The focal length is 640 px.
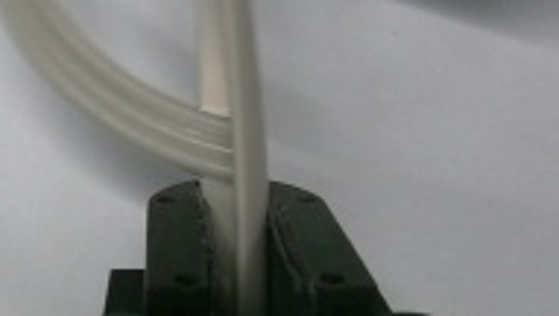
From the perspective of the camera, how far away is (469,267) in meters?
0.12

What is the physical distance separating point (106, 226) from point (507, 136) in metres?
0.08

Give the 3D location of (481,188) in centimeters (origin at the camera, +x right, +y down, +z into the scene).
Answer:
(3.5, 0.6, 12.1)

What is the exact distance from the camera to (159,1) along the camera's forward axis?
135mm

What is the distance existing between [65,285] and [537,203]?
3.43 inches

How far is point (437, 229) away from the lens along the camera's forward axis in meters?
0.12

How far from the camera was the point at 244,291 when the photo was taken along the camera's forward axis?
0.09m

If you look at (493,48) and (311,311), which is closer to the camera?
(311,311)

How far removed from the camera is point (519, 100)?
0.13 metres

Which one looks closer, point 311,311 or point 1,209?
point 311,311

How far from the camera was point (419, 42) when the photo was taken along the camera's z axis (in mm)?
130

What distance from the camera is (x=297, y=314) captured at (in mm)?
73

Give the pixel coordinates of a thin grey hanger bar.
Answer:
(229, 138)

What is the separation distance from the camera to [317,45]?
5.15 inches

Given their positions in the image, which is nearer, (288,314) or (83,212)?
(288,314)

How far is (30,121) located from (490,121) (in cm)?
9.0

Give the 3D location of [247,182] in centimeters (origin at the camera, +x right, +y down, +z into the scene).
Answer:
(-0.5, 0.3, 8.6)
